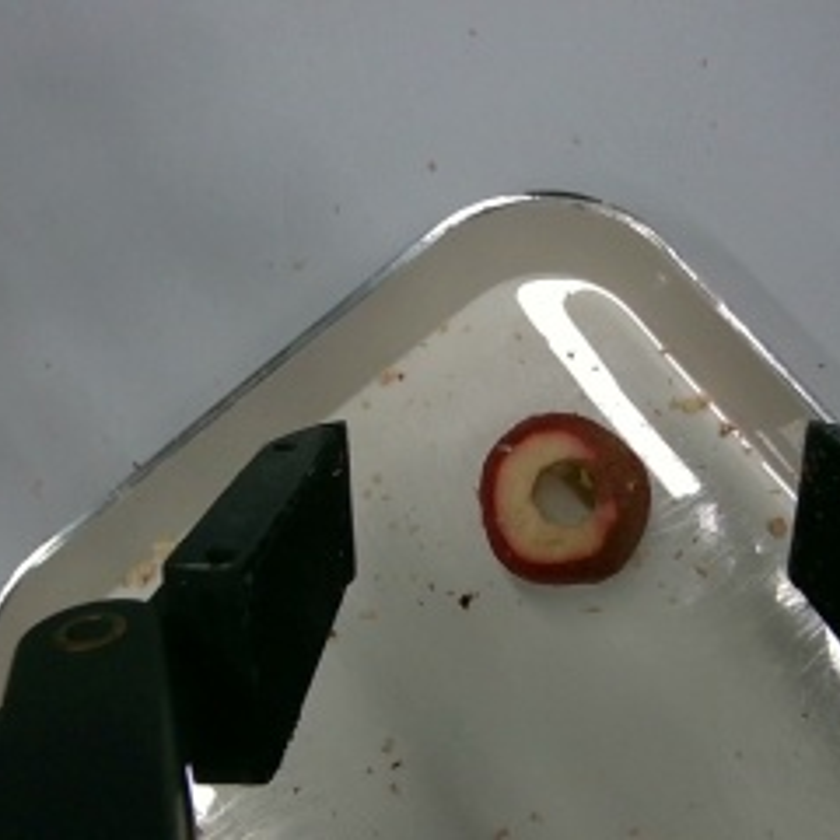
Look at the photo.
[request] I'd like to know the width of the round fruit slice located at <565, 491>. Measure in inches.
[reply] About 1.1 inches, judging by the image.
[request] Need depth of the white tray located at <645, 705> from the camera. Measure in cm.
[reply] Estimated at 13.2 centimetres.
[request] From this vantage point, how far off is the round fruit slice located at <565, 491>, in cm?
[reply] Roughly 12.6 centimetres from the viewpoint.
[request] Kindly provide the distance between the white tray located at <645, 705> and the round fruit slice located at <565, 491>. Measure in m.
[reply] I'd say 0.041 metres.
